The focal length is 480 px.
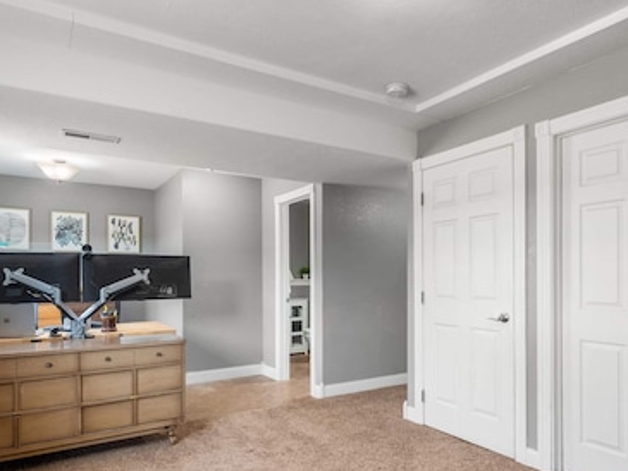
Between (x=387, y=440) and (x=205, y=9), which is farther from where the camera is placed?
(x=387, y=440)

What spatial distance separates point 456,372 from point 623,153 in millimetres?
1681

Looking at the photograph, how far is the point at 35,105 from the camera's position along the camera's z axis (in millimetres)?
2555

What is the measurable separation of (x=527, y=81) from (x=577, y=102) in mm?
320

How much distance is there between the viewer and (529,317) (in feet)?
9.11

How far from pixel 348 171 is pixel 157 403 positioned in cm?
226

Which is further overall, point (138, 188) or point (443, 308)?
point (138, 188)

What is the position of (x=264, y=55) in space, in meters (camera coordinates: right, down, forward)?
(-0.25, -0.92, 2.61)

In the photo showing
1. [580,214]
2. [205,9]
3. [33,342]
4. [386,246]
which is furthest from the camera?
[386,246]

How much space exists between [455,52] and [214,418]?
10.2ft

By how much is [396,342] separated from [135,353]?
9.11 feet

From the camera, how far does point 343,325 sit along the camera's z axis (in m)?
4.65

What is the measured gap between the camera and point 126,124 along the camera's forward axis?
2.84m

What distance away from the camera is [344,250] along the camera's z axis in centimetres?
473

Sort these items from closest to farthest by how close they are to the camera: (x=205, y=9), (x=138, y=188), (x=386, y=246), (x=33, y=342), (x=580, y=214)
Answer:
(x=205, y=9)
(x=580, y=214)
(x=33, y=342)
(x=386, y=246)
(x=138, y=188)

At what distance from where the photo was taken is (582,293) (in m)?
2.56

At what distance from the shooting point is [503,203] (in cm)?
298

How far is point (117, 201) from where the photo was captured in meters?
6.01

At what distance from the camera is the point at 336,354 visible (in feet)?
15.0

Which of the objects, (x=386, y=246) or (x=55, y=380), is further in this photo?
(x=386, y=246)

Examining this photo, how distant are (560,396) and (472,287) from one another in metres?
0.84

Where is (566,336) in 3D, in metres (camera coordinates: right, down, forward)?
(1.41, 0.57, 2.61)

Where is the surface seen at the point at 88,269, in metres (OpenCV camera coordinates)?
(-1.56, 0.25, 3.38)
